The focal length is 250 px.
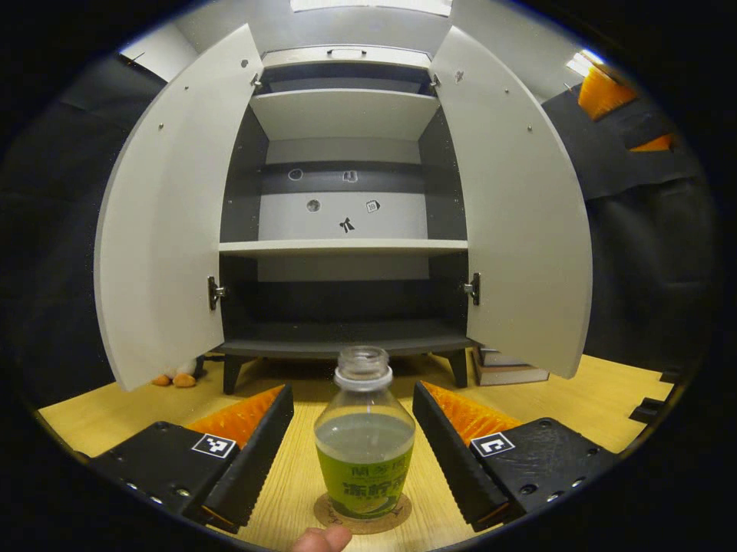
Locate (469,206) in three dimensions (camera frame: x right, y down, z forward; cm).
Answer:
(18.5, -14.4, 40.6)

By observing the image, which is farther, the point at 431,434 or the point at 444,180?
the point at 444,180

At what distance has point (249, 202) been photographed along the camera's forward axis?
518 millimetres

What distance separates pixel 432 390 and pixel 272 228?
0.623m

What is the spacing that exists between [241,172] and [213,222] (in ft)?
0.641

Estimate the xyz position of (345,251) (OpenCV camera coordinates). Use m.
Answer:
(-0.044, -0.052, 0.464)

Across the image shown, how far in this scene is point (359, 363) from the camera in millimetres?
113

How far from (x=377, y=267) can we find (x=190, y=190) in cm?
48.9

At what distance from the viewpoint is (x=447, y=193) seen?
1.677ft

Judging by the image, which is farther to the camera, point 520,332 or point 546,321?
point 520,332

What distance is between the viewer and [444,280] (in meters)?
0.544

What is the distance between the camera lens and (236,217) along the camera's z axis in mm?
446

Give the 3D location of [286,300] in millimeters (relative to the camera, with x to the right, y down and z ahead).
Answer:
(-213, 74, 612)

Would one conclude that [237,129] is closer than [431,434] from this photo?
No

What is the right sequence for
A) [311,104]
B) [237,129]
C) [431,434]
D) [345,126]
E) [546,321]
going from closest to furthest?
[431,434] < [546,321] < [237,129] < [311,104] < [345,126]

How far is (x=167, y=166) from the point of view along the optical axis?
189 millimetres

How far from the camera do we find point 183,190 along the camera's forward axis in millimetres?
236

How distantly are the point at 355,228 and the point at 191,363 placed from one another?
0.560m

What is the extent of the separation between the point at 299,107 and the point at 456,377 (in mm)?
812

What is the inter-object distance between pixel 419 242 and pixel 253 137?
514mm

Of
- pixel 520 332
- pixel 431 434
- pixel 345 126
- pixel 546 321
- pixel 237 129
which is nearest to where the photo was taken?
pixel 431 434

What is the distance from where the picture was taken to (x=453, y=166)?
0.459 meters

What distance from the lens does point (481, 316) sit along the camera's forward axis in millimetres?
380
